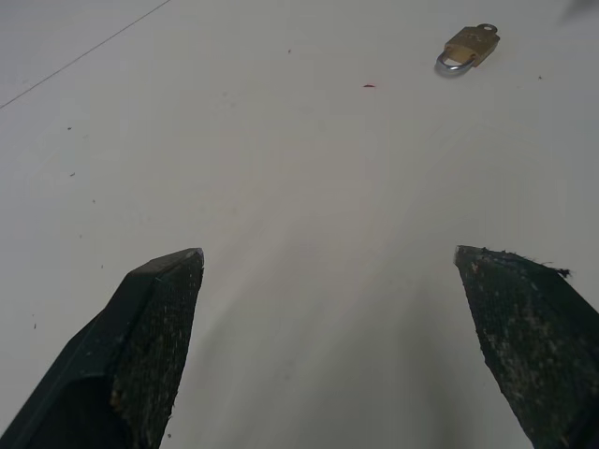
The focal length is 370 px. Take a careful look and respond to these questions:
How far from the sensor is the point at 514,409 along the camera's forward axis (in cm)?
7.6

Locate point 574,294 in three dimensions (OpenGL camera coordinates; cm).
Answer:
(5.2, -1.3, -6.8)

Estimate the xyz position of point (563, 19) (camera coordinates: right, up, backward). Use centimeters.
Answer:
(16.1, 12.7, -22.1)

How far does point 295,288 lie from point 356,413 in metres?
0.052

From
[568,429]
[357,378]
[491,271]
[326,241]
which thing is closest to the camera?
[568,429]

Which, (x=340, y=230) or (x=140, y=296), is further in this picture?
(x=340, y=230)

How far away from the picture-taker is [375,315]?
13.9cm

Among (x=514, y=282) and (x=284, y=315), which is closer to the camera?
(x=514, y=282)

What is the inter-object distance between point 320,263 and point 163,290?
0.089 meters

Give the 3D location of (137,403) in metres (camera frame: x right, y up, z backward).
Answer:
(-0.028, -0.030, -0.062)

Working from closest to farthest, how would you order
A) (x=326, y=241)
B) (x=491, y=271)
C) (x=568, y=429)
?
(x=568, y=429), (x=491, y=271), (x=326, y=241)

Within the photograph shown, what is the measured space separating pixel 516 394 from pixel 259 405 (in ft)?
0.260

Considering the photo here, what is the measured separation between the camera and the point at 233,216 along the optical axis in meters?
0.177

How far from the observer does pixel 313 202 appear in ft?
0.571

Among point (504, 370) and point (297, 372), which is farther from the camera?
point (297, 372)

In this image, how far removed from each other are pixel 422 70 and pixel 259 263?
14.9 centimetres

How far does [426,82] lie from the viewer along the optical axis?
20.7cm

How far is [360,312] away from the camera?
0.141 meters

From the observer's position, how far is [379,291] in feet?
0.472

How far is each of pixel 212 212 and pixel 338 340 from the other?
3.41 inches

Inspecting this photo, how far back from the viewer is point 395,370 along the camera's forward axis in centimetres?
12.4

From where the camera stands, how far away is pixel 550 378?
0.065 meters
